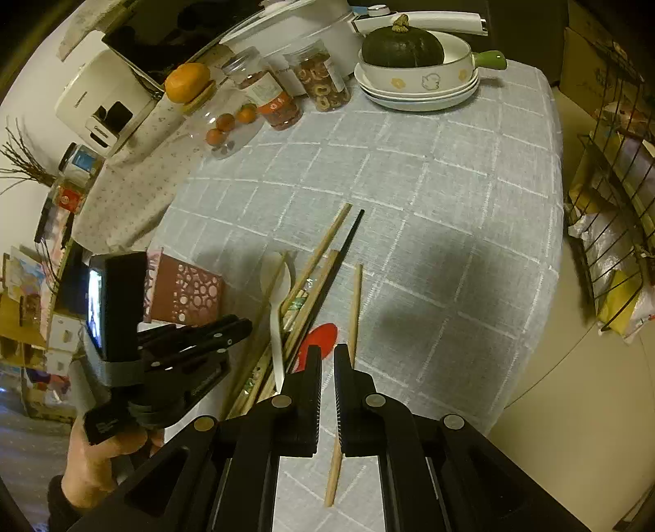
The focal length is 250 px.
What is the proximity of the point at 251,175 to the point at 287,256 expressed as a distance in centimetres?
16.3

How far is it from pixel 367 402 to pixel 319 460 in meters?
0.172

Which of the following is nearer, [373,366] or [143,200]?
[373,366]

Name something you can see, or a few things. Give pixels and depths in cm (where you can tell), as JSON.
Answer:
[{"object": "dark squash", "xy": [401, 47]}, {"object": "red spoon", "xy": [321, 337], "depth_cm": 22.9}, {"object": "lone chopstick", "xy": [355, 307], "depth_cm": 22.4}]

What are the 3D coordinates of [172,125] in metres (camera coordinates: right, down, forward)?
(-0.403, -0.417, 0.453)

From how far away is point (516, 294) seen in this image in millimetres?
168

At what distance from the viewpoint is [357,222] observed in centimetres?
24.5

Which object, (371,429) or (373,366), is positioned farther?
(373,366)

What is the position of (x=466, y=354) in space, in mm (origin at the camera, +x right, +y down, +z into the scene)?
(110, 53, 176)

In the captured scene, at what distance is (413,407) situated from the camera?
181 millimetres

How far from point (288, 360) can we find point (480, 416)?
18.1 centimetres

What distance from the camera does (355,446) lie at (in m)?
0.068

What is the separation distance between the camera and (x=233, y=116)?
0.351m

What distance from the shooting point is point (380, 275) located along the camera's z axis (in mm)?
223

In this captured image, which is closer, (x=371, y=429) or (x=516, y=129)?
(x=371, y=429)

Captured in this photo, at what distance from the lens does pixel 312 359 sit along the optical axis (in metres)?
0.111

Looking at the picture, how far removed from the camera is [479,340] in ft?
0.570

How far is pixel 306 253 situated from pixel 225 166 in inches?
10.34
